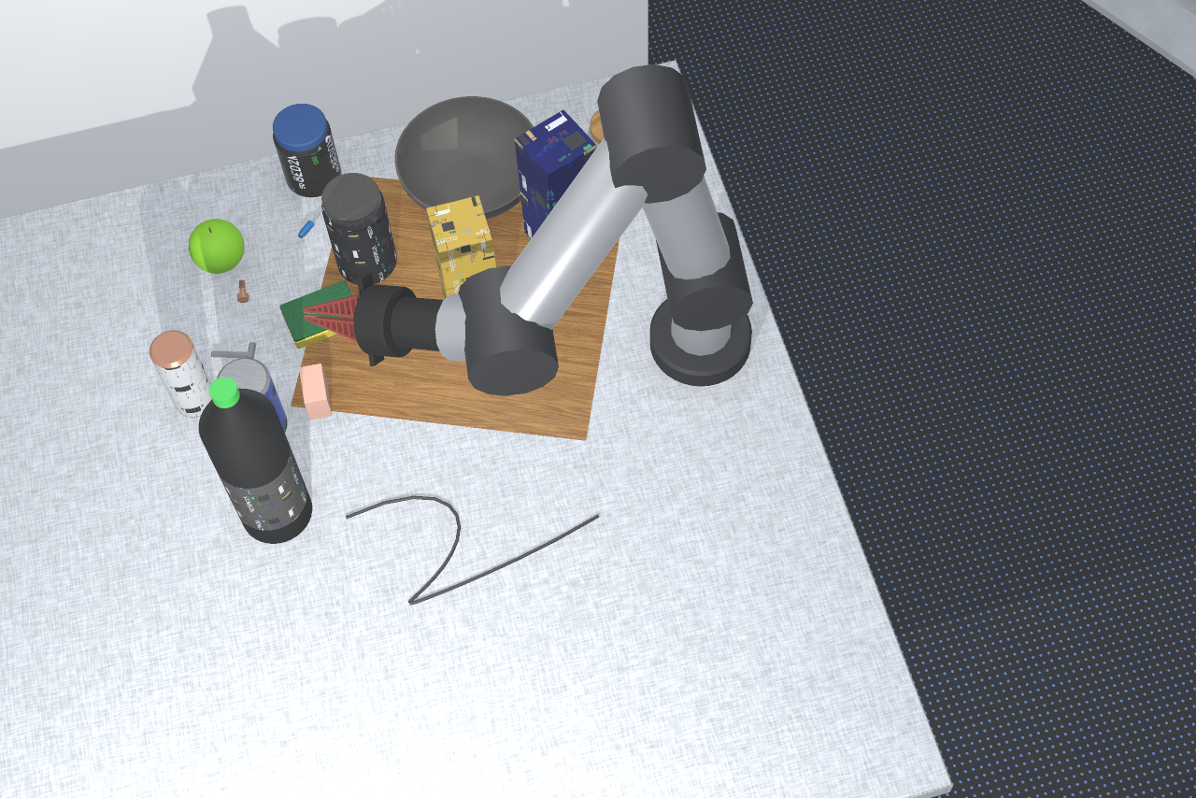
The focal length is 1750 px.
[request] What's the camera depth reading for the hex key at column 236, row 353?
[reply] 2.25 meters
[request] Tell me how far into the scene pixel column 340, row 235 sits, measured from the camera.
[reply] 2.20 meters
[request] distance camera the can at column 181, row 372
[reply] 2.12 meters
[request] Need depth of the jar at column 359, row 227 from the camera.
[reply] 2.19 meters
